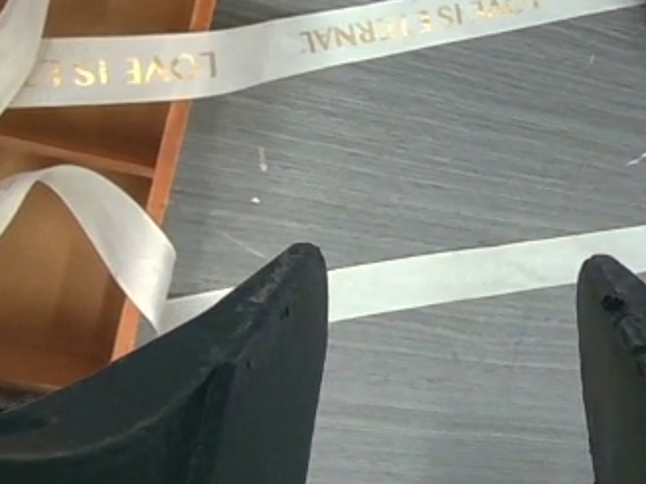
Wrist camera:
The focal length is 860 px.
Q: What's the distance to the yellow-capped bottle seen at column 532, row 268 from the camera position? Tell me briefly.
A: I can't see the yellow-capped bottle here.
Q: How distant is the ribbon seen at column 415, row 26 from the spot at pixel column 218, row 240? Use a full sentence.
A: Taking depth into account, the spot at pixel column 218, row 240 and the ribbon seen at column 415, row 26 are 12.7 centimetres apart.
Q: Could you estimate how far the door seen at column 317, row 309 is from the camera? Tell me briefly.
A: There isn't a door in this view.
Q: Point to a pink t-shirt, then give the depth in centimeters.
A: I don't see any pink t-shirt in this image.
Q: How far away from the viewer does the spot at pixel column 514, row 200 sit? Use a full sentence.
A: Seen from the camera, the spot at pixel column 514, row 200 lies at a depth of 39.5 centimetres.
